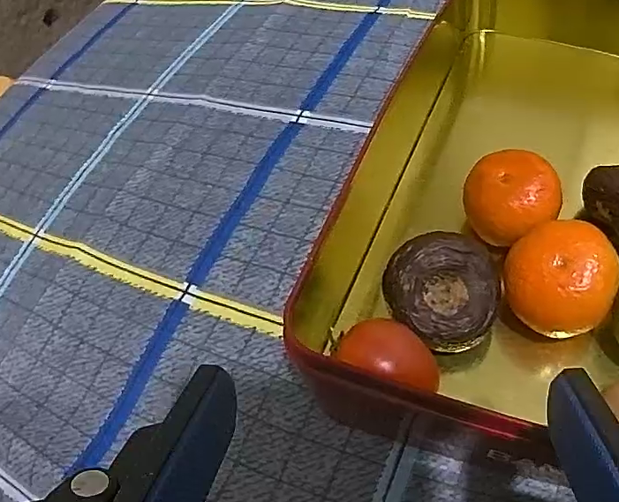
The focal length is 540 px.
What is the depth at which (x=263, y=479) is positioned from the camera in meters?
0.169

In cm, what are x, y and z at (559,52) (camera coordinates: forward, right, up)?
(26.5, 13.7, 11.1)

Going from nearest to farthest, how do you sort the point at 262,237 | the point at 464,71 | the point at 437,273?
1. the point at 437,273
2. the point at 262,237
3. the point at 464,71

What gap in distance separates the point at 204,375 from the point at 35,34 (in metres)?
1.555

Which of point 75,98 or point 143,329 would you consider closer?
point 143,329

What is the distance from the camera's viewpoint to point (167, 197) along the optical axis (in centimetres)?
25.4

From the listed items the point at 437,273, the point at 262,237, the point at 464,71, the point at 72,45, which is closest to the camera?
the point at 437,273

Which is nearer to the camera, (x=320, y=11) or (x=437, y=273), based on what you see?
(x=437, y=273)

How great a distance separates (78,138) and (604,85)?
0.298m

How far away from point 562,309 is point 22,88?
0.379 meters

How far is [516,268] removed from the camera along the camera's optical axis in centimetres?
16.8

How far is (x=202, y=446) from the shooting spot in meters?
0.096

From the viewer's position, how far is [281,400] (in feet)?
0.606

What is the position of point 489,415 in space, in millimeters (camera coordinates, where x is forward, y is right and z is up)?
(120, 42, -40)

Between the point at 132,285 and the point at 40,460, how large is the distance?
3.36 inches

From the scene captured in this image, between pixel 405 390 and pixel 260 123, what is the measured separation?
18.1cm

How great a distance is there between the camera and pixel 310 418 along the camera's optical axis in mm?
179

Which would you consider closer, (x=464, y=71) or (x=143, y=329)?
(x=143, y=329)

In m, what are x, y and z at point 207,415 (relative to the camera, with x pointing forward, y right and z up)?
(0.099, -0.020, -0.031)

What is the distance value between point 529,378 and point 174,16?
33.9cm

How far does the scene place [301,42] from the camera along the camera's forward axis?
31.1 cm

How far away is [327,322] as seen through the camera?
0.183 metres

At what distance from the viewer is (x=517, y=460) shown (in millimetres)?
151
